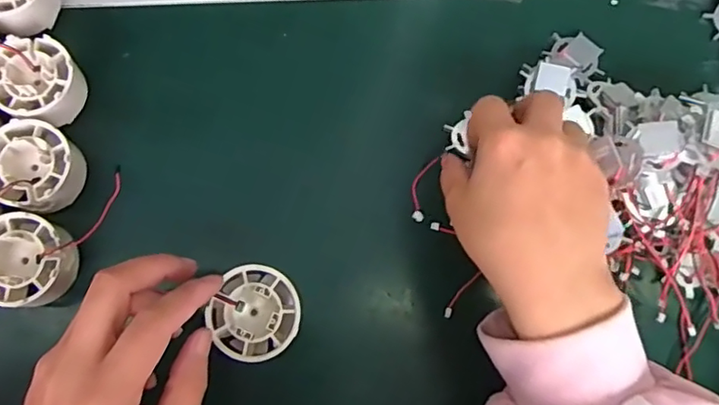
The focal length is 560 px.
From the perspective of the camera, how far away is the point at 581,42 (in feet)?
1.348

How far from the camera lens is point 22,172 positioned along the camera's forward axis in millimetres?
318

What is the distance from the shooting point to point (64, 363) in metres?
0.229

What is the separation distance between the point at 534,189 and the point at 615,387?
0.095 meters

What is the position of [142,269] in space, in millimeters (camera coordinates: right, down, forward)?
(-101, 31, 251)

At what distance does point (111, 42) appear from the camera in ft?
1.221

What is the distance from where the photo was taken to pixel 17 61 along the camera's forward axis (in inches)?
12.98

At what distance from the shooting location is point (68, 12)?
374 mm

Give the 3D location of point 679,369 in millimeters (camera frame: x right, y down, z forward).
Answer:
(199, 104, 378)

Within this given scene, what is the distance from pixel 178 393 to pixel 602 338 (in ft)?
0.631

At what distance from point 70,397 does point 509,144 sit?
0.762ft

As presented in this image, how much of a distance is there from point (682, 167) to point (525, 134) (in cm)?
13.1

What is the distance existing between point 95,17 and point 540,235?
32.6cm

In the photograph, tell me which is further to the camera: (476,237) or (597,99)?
(597,99)

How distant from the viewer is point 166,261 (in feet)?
0.863

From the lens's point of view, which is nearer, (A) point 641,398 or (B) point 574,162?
(A) point 641,398

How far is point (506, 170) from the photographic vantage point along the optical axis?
289 millimetres

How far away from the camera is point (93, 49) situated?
375mm

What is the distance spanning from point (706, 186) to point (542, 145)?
13.1 centimetres

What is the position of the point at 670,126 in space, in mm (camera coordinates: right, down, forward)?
(181, -45, 348)

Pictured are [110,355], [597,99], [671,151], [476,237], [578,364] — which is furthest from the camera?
[597,99]

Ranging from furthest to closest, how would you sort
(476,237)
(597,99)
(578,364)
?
(597,99)
(476,237)
(578,364)

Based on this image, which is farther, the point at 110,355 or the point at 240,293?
the point at 240,293
